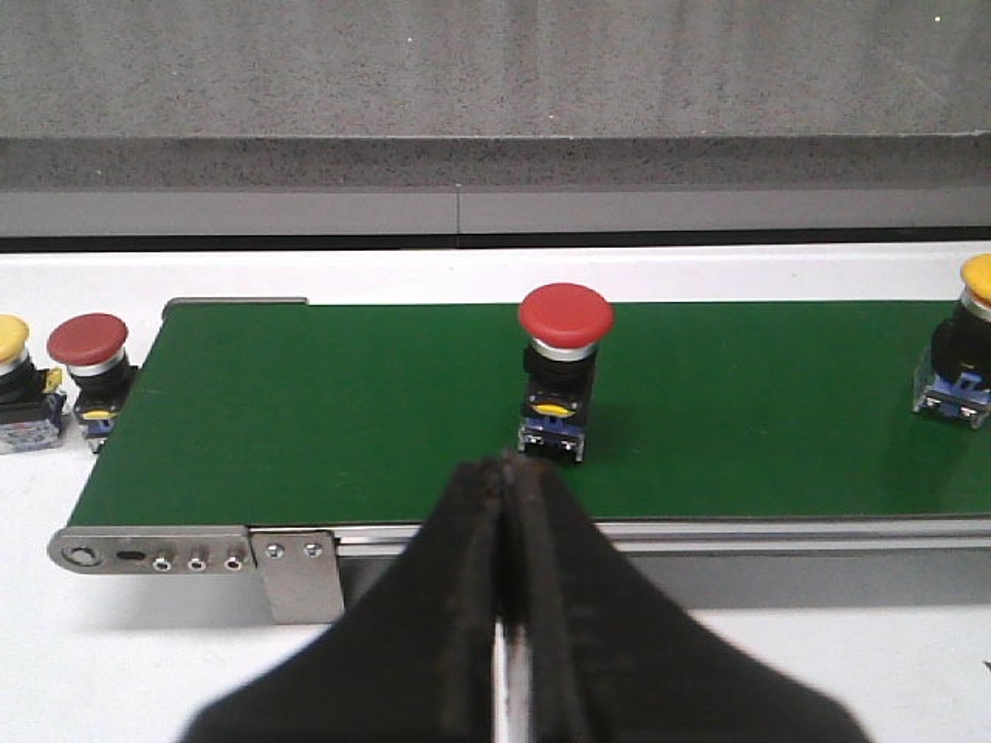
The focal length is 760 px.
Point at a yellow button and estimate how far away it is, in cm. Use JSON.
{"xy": [11, 325], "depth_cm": 40.1}
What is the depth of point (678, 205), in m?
0.590
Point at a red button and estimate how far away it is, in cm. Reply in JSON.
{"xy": [565, 316], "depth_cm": 31.5}
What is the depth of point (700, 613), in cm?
36.5
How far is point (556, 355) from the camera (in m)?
0.316
